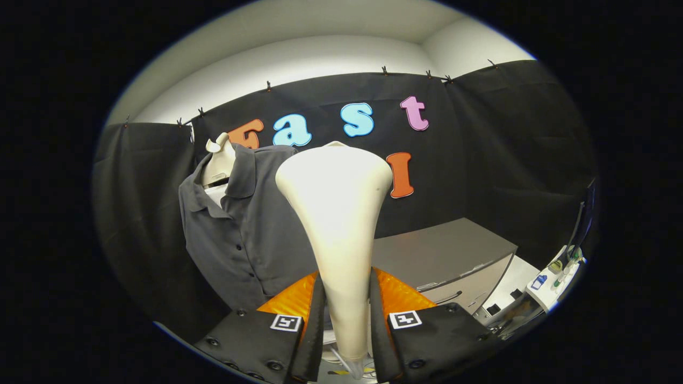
**which of the spot at (428,255) and the spot at (401,217) does the camera see from farther away**
The spot at (401,217).

**Roughly how far is the spot at (400,100) from the spot at (428,255) in the actual scene (cm)? A rough figure will do. Say it as you would aloud.**
One hundred sixteen centimetres.

**Which of the spot at (400,100) and the spot at (259,205) is at the front, depth-wise?**
The spot at (259,205).

